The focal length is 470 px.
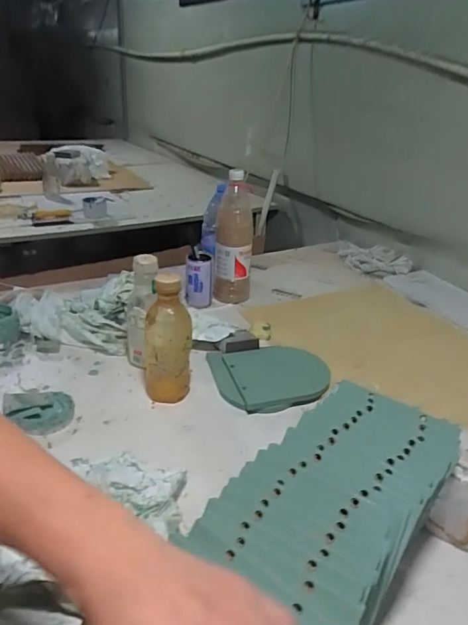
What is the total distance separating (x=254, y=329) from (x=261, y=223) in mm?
1141

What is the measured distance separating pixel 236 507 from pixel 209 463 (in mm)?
256

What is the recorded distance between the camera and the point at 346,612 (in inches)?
13.80

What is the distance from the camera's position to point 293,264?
4.720 ft

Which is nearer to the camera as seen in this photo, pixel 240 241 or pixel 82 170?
pixel 240 241

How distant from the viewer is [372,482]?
1.509 feet

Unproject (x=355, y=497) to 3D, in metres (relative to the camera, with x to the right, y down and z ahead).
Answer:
(0.115, 0.175, 0.442)

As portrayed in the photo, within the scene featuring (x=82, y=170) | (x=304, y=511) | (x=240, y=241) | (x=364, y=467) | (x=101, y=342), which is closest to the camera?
(x=304, y=511)

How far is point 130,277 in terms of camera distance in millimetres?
939

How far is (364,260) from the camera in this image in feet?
4.622

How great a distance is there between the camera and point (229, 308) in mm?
1105

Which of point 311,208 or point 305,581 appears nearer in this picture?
point 305,581

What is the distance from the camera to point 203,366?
884 millimetres

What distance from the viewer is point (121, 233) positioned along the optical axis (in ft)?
5.637

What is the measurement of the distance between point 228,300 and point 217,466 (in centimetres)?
55.9

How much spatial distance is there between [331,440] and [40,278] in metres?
0.921

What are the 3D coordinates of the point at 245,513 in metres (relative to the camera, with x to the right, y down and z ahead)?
(0.010, 0.181, 0.421)

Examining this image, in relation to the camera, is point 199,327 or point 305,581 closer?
point 305,581

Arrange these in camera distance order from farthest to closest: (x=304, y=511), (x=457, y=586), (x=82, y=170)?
1. (x=82, y=170)
2. (x=457, y=586)
3. (x=304, y=511)

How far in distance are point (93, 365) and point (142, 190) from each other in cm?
139.7

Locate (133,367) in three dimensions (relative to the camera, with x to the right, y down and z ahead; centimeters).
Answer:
(-18.3, 10.0, 85.2)

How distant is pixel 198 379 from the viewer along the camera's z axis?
849mm

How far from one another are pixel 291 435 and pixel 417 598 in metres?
0.222
